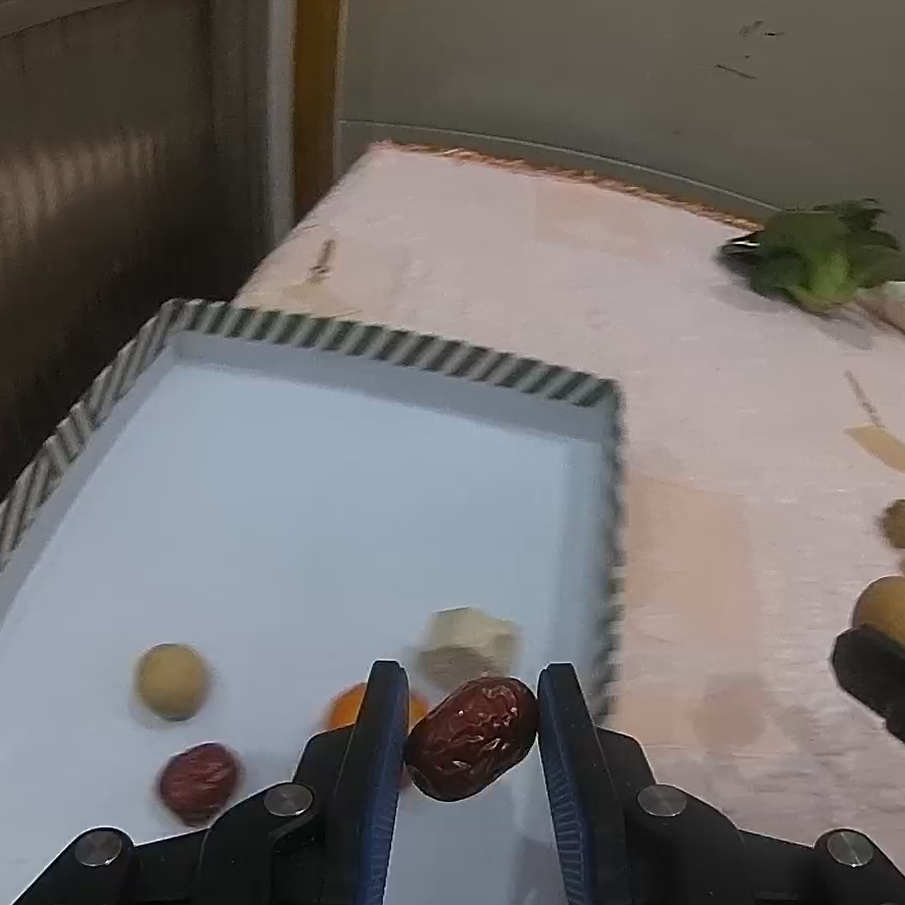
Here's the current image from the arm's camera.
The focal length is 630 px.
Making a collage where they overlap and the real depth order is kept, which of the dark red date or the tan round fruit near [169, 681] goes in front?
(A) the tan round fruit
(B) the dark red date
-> B
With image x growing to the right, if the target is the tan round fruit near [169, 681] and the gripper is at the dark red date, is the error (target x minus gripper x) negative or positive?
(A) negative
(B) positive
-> A
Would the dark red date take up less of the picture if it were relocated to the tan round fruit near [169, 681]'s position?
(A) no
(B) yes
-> B
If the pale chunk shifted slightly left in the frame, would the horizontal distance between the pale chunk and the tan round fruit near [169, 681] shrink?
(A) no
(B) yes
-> B
